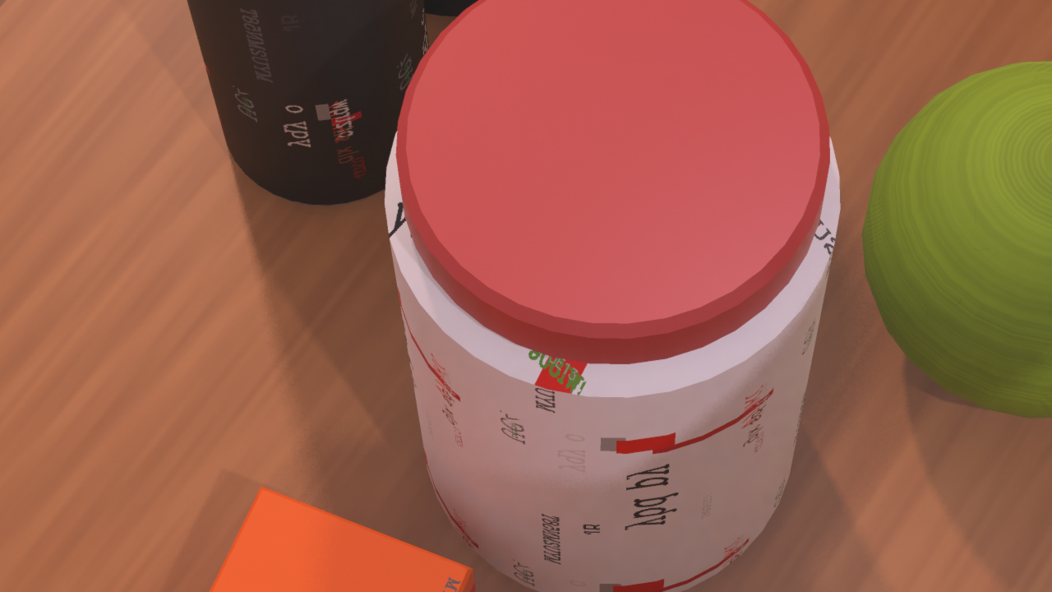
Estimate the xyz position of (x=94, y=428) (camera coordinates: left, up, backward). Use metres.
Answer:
(0.102, -0.031, -0.580)

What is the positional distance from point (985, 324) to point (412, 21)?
0.144 meters

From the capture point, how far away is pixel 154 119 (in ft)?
2.021

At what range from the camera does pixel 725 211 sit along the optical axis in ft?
1.442

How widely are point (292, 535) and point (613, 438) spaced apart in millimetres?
93

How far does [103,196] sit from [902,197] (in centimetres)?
19.9

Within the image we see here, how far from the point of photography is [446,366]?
0.468 metres

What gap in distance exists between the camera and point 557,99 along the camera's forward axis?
1.477 feet

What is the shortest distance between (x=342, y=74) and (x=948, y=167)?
13.5 centimetres

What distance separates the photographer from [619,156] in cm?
44.5

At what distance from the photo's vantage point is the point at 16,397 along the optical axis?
58.4cm

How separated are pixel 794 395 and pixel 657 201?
0.246 feet

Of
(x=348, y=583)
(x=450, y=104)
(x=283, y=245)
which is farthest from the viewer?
(x=283, y=245)

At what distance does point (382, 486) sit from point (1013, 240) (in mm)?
157

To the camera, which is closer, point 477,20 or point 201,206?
point 477,20

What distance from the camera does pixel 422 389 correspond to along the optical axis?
0.503 m

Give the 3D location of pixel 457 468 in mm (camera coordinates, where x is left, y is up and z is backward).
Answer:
(14, -36, -517)

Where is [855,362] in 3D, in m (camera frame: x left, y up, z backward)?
(-0.078, -0.016, -0.582)

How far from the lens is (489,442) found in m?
0.486

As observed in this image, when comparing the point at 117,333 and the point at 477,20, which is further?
the point at 117,333

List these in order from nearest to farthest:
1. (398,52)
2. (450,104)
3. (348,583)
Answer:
(450,104) < (348,583) < (398,52)

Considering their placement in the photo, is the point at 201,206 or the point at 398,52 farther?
the point at 201,206

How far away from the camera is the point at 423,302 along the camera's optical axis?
45.5 cm
